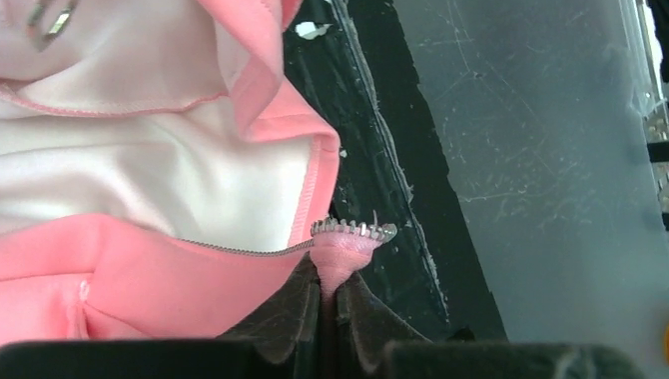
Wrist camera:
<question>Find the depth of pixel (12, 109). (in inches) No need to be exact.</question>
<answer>8 inches</answer>
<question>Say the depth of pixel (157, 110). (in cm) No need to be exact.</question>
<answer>23 centimetres</answer>
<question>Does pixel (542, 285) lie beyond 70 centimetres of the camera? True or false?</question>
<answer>false</answer>
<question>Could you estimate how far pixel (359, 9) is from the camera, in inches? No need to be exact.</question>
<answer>13 inches</answer>
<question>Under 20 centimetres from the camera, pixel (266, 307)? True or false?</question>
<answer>true</answer>
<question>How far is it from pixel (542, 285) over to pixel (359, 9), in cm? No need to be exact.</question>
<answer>33 centimetres</answer>
